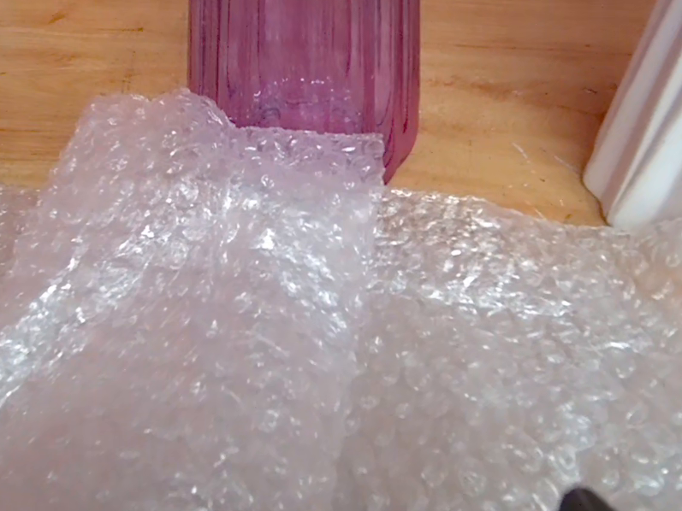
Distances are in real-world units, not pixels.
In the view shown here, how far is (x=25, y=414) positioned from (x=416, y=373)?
11.7 cm

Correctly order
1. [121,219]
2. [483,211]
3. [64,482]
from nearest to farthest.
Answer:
1. [64,482]
2. [121,219]
3. [483,211]

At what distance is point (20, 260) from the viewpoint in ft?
0.555

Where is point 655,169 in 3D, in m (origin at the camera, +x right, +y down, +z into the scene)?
(0.119, -0.033, 0.238)

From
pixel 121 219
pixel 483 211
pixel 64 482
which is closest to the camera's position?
pixel 64 482

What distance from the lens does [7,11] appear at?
1.156 feet

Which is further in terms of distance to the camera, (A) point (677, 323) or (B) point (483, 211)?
(B) point (483, 211)

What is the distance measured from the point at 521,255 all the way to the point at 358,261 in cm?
7.0

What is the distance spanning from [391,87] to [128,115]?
99 millimetres

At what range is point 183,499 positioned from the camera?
0.495ft

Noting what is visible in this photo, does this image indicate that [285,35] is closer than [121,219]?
No

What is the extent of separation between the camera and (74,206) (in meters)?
0.174

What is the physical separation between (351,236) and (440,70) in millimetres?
184

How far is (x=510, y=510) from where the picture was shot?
17.2 cm

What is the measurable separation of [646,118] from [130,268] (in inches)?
7.78

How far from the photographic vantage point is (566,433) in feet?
0.607

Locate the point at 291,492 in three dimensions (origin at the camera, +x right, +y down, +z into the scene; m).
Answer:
(-0.014, 0.057, 0.156)

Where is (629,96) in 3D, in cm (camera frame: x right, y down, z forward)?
(11.3, -6.1, 24.2)

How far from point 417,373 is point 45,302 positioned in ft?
0.383

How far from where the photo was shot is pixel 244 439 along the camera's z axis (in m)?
0.156

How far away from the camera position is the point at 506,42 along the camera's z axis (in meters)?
0.352

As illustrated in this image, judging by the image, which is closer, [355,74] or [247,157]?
[247,157]

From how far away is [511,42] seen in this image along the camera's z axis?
35.3 cm
